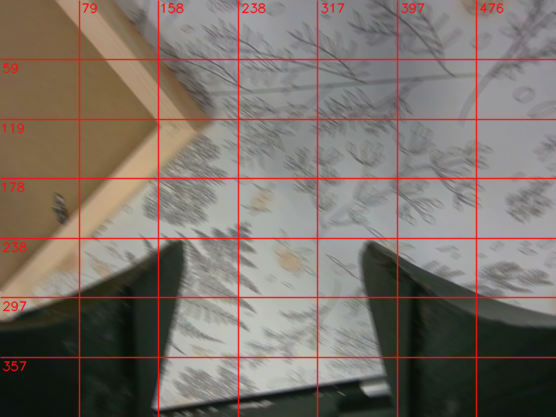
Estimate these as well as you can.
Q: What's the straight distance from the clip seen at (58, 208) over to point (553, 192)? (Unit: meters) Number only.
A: 0.295
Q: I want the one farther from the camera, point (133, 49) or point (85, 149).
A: point (85, 149)
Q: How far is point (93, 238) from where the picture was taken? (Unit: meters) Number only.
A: 0.255
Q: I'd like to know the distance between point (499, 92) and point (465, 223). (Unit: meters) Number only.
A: 0.066
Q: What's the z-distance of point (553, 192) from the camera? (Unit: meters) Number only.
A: 0.161
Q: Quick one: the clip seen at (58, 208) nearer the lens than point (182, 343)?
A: yep
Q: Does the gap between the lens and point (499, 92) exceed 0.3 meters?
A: nope
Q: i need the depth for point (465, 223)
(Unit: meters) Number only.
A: 0.178
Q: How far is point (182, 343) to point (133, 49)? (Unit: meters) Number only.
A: 0.220
